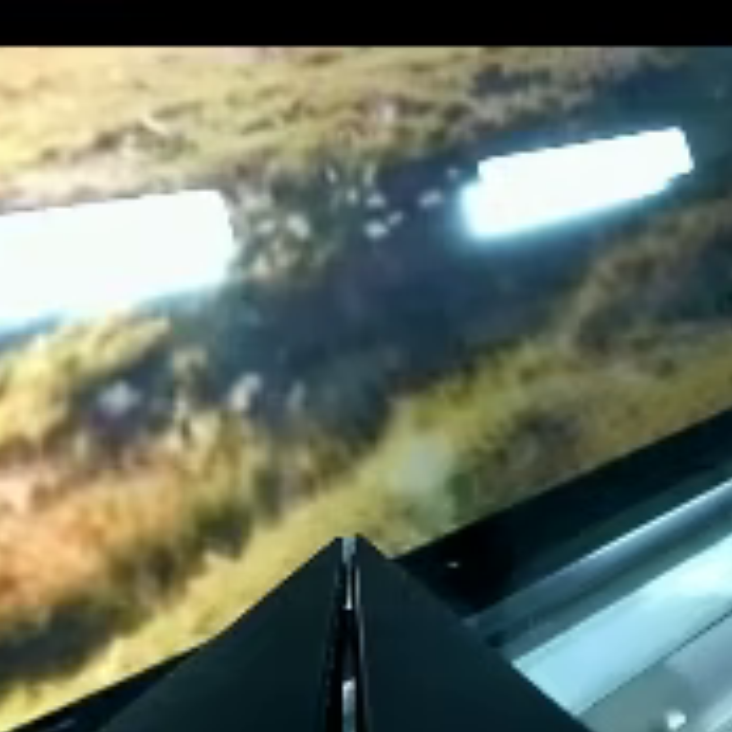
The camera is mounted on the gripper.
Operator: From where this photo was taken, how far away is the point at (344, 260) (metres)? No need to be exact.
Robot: 0.47 m.
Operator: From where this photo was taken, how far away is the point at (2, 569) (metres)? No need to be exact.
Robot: 0.36 m.
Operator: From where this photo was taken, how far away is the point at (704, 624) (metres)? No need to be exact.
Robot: 0.57 m.
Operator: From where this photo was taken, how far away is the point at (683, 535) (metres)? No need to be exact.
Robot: 0.59 m.
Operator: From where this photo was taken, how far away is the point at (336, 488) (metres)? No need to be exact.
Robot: 0.45 m.
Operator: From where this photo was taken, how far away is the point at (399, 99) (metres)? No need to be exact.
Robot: 0.50 m.
